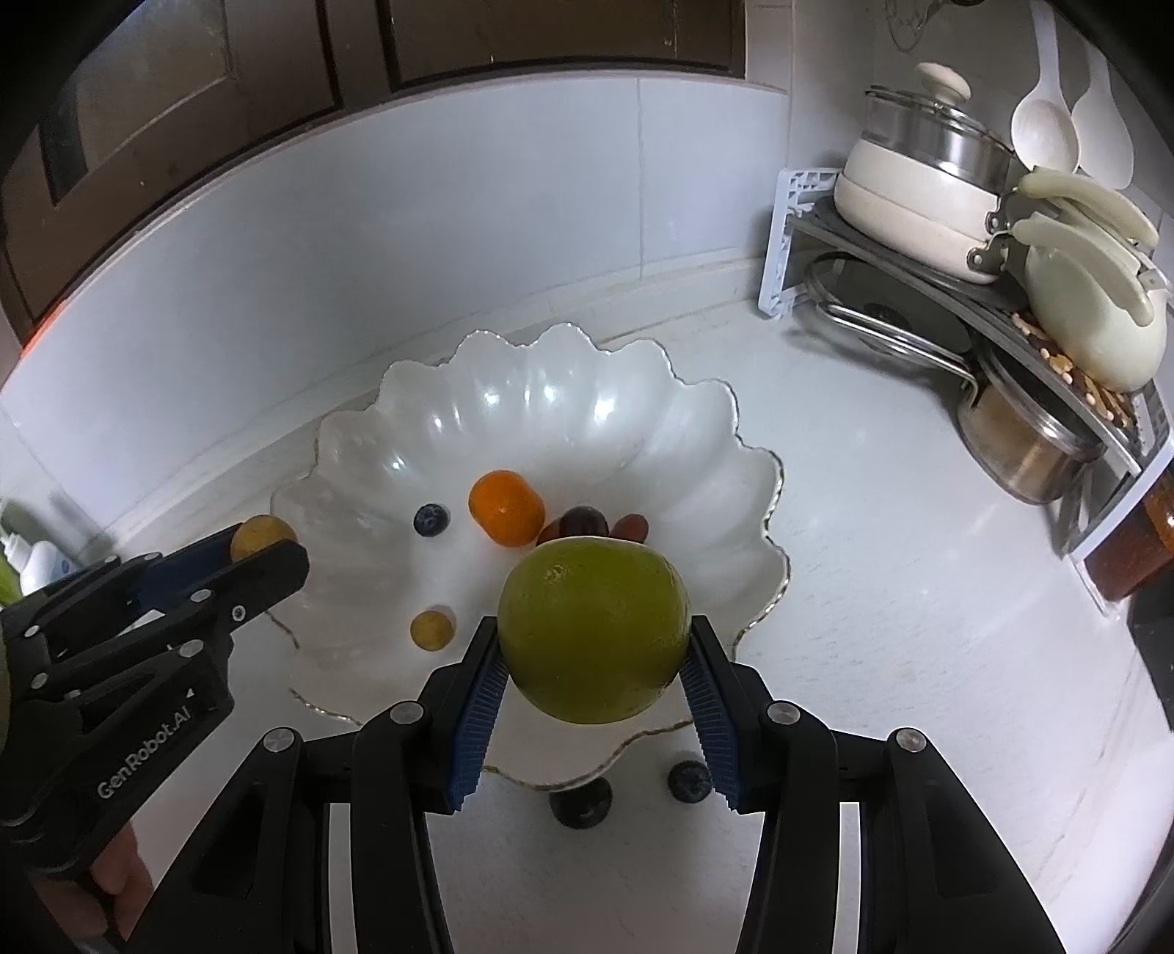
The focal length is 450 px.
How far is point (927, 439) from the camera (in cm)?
31.9
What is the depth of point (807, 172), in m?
0.289
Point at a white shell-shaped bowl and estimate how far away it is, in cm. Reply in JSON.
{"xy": [609, 432], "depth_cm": 30.5}
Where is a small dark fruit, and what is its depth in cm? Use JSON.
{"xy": [580, 521], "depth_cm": 24.3}
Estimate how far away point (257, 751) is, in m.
0.057
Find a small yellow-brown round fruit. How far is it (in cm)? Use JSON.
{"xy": [258, 531], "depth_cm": 12.7}
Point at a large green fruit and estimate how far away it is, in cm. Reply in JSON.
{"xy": [593, 614], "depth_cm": 9.1}
